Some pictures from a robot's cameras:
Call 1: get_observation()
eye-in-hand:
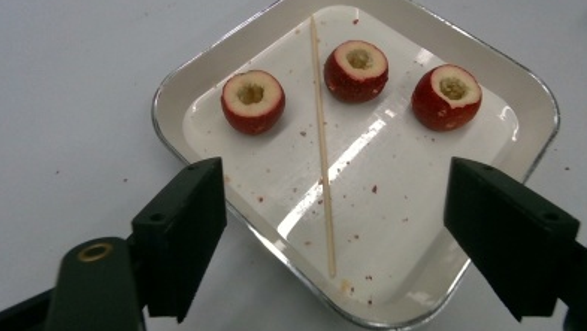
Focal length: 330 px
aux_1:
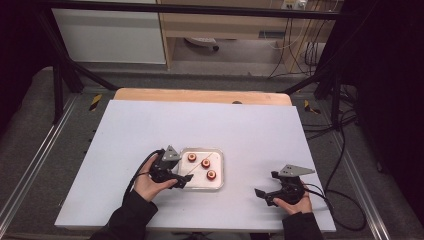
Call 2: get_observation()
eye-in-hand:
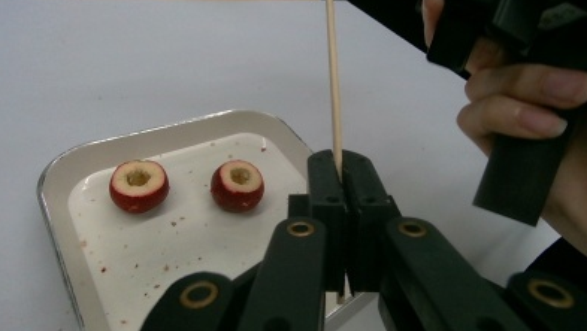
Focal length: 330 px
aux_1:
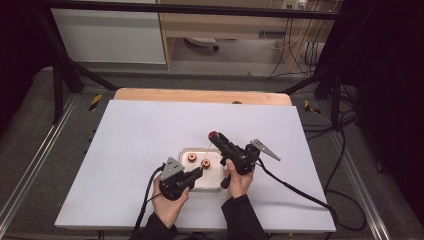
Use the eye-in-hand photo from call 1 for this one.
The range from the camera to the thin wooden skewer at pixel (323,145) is 16 cm.
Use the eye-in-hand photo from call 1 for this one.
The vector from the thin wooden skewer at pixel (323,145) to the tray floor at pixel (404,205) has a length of 5 cm.
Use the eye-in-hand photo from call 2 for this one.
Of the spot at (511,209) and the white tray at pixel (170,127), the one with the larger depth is the white tray at pixel (170,127).
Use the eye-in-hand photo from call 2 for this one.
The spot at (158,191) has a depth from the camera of 17 cm.
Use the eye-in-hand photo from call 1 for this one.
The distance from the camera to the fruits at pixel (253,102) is 16 cm.
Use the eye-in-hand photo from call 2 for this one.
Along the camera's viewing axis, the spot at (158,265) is 16 cm out.
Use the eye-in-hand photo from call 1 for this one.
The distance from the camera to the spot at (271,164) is 15 cm.
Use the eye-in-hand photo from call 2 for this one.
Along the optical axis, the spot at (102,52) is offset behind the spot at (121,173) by 11 cm.
